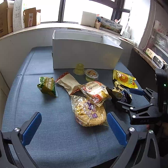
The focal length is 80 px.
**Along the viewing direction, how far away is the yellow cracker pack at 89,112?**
about 0.175 m

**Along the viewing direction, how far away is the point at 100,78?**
about 0.305 m

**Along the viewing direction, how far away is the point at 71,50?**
about 0.253 m

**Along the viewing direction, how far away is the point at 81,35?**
about 0.395 m

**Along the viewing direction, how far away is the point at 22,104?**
about 0.164 m

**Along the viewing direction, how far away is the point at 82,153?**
about 0.124 m

